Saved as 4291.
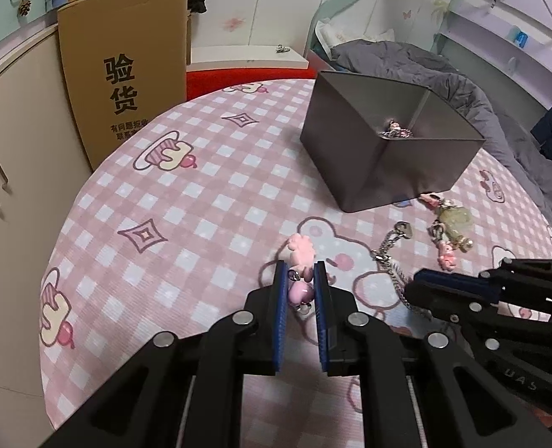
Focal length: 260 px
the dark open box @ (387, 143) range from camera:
13.2 centimeters.
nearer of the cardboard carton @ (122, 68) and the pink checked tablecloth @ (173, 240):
The pink checked tablecloth.
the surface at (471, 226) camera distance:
19.4 centimeters.
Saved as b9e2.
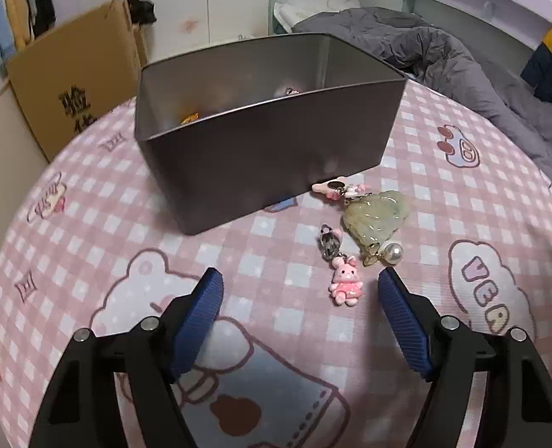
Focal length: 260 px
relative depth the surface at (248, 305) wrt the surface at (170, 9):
-82.5 centimeters.
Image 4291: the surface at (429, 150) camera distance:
15.0 centimeters.
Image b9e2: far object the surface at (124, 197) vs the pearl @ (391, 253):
The surface at (124, 197).
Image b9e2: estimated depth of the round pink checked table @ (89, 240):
13.7 centimeters.
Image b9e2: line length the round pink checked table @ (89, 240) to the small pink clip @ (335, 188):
16.0 centimeters.
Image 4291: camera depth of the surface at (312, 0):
110.2 centimeters.
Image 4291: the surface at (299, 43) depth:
134.2 centimeters.
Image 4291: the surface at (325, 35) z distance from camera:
120.1 centimeters.
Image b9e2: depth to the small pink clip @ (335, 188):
14.6 centimeters.
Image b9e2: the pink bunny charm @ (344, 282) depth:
11.9 centimeters.
